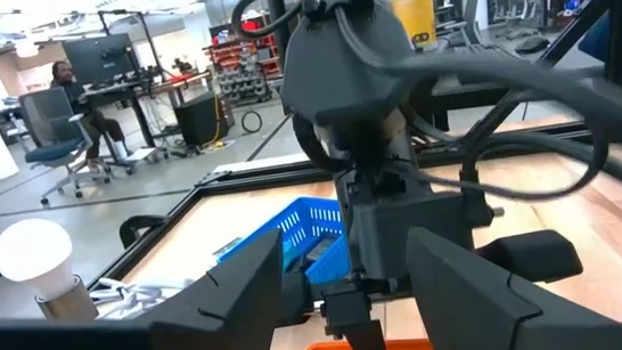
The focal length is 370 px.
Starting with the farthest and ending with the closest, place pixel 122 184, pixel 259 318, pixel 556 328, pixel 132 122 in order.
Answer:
pixel 132 122 > pixel 122 184 > pixel 259 318 > pixel 556 328

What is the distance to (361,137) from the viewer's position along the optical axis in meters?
0.204

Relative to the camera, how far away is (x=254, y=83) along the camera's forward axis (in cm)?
543.9

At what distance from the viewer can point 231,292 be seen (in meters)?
0.067

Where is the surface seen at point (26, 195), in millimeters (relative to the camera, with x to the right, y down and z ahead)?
(-3211, 231, 4153)

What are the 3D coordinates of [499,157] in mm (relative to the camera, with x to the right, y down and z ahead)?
(307, -28, 596)

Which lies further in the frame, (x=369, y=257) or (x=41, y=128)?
(x=41, y=128)

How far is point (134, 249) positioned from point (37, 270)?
0.707 ft

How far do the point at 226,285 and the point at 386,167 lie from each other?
161 mm

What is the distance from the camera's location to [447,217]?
6.30 inches

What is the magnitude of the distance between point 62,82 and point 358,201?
15.232ft

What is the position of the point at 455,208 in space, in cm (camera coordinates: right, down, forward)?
(6.3, 1.4, 16.0)

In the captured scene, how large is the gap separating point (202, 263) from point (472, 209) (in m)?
0.415

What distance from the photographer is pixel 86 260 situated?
2569 millimetres

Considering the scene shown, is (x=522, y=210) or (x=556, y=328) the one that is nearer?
(x=556, y=328)

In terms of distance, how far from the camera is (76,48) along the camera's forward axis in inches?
152.38

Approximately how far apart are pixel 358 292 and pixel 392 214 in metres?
0.057

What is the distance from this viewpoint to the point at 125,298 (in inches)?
15.22

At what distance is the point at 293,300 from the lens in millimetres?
205

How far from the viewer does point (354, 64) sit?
0.166 m

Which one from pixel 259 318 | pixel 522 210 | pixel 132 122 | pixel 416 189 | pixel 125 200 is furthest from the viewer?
pixel 132 122

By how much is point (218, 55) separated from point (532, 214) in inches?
205.85

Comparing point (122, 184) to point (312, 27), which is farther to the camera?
point (122, 184)
